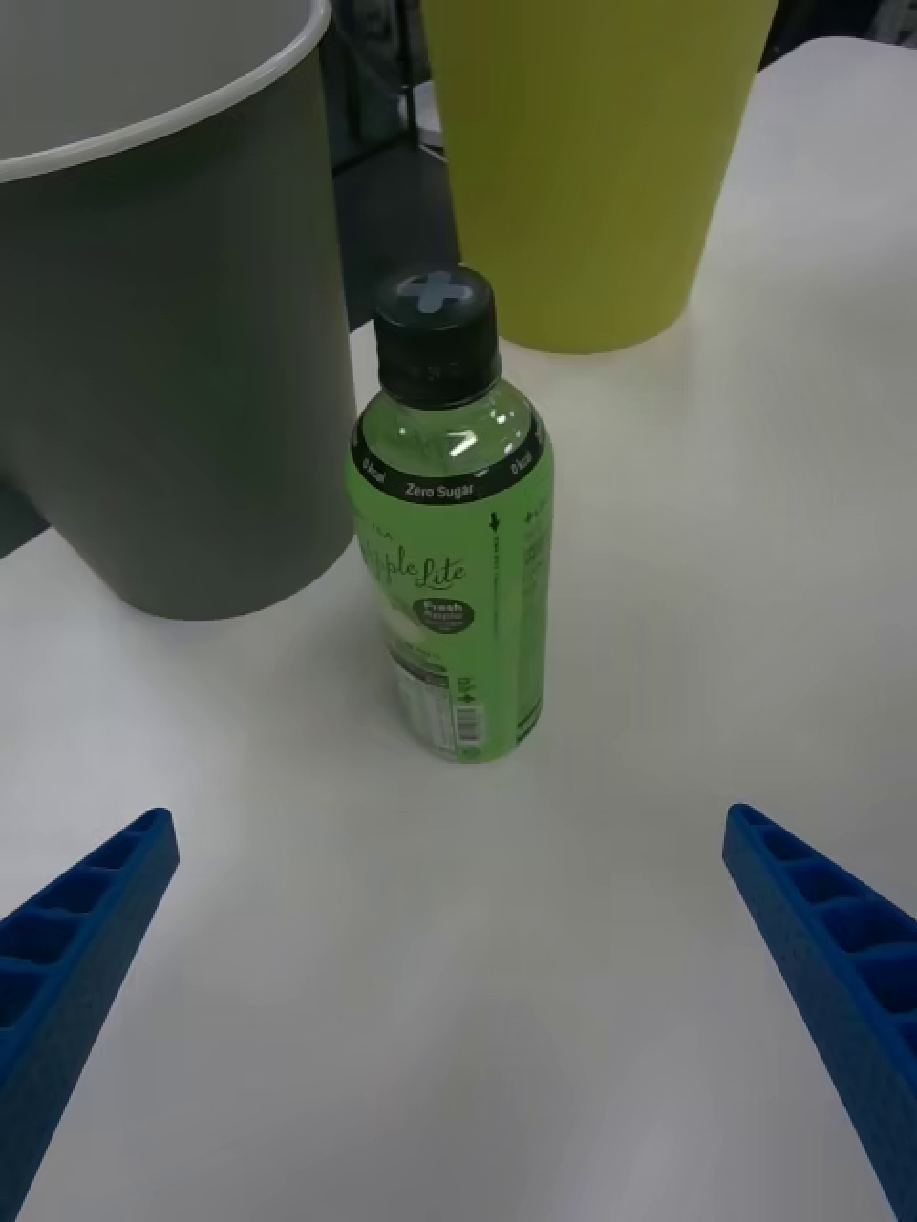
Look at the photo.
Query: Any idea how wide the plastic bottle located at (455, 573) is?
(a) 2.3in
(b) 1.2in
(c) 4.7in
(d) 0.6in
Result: a
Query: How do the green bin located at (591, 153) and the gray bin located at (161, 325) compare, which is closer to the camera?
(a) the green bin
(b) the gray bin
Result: b
